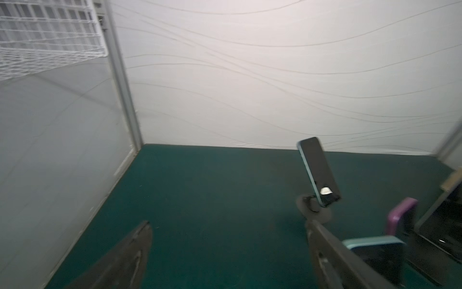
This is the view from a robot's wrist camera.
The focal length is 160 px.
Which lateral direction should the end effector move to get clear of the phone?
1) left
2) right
1
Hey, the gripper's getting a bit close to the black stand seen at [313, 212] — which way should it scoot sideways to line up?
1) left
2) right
2
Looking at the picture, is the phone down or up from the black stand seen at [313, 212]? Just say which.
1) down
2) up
2
